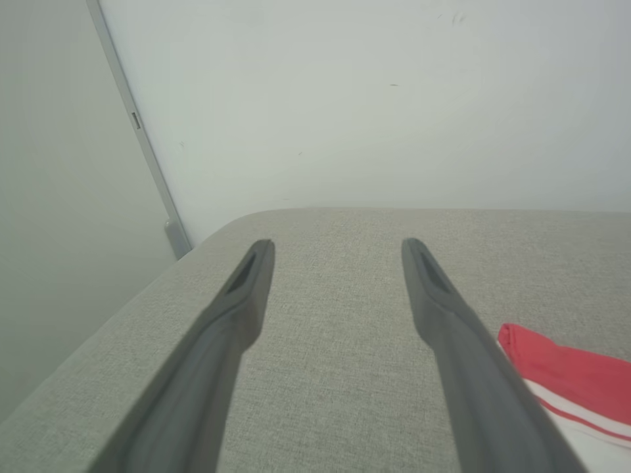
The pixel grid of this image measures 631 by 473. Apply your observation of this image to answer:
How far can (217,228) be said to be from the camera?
3.065 ft

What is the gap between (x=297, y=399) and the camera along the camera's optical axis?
23.9 centimetres

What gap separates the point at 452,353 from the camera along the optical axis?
6.8 cm

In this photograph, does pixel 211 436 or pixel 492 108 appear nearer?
pixel 211 436

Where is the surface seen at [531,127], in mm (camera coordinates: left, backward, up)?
(-378, -514, 192)

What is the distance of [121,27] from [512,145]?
0.85m

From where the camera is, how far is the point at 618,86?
17.21 inches

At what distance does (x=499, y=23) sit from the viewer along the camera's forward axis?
0.46m

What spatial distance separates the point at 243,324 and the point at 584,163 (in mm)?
669

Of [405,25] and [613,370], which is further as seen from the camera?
[405,25]

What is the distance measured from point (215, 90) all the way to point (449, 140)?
505mm

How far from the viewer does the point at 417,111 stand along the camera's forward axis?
1.886 ft

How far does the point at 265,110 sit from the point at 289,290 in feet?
1.57

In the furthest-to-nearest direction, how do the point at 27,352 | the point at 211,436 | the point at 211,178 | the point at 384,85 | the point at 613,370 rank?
the point at 211,178 → the point at 27,352 → the point at 384,85 → the point at 613,370 → the point at 211,436

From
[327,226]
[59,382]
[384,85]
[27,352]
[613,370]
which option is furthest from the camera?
[27,352]

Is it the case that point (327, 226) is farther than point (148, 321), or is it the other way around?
point (327, 226)

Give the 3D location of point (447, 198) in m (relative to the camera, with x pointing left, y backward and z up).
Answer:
(-0.273, -0.634, 0.078)

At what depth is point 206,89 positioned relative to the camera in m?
0.72

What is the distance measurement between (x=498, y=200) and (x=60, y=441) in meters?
0.69

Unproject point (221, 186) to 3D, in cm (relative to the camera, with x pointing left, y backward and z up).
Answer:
(23.5, -84.8, 13.0)

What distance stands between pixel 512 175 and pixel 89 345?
68.5cm

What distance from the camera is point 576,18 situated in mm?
420

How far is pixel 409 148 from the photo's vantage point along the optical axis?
614 millimetres
